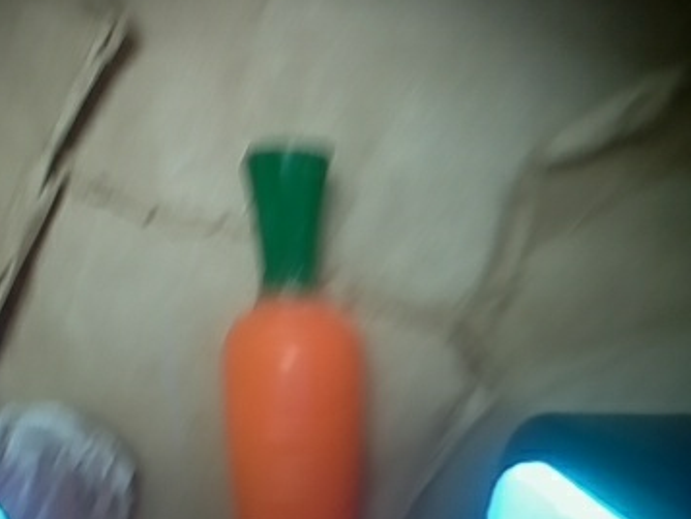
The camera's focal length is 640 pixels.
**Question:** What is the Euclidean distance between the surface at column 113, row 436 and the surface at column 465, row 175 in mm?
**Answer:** 101 millimeters

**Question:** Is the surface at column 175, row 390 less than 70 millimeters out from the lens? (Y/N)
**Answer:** N

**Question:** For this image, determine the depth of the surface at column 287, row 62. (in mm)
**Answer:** 148 millimeters

